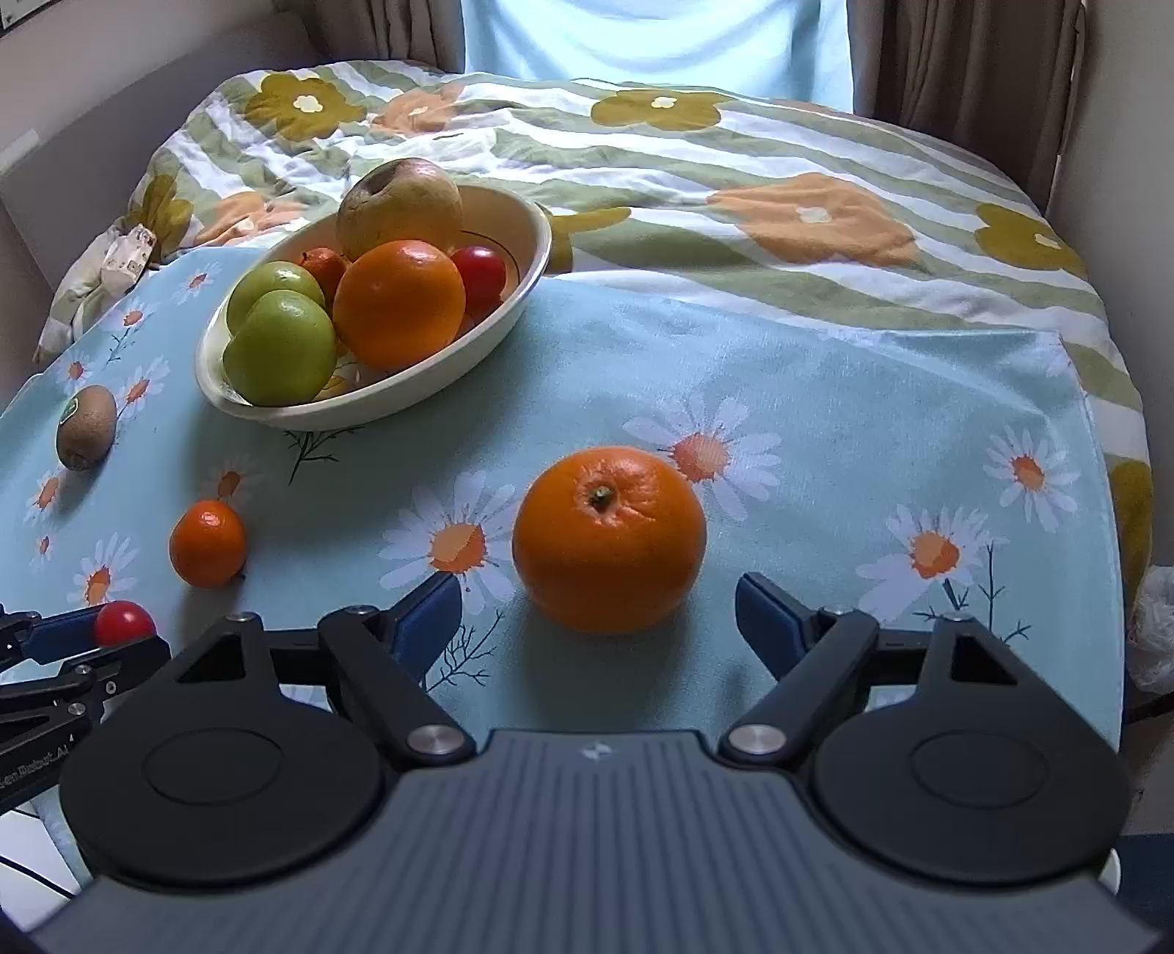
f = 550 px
(1) Which lies at a shorter distance from the camera: the bowl or the flowered duvet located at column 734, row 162? Tell me briefly.
Solution: The bowl is closest.
(2) Quick check: width of the large orange? Tell me briefly.
Solution: 5.4 cm wide.
(3) Could you work out the distance between the large orange located at column 610, row 538 and the bowl located at column 514, row 243? Tell me briefly.
Solution: Around 19.7 cm, point to point.
